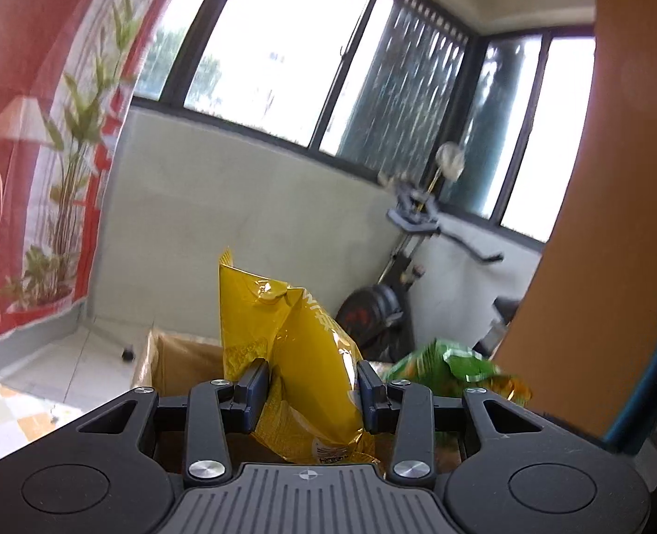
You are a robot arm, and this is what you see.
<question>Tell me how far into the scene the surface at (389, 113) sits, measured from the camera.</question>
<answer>I'd estimate 1.9 m.</answer>
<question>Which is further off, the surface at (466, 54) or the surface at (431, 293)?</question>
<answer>Probably the surface at (466, 54).</answer>
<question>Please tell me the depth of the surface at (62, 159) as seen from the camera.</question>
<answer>Estimated at 0.8 m.</answer>
